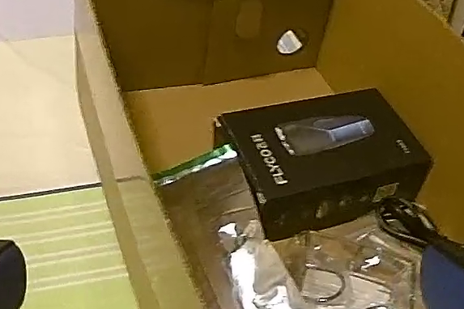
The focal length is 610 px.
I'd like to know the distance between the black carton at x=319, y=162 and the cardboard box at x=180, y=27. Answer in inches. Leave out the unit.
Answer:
5.9
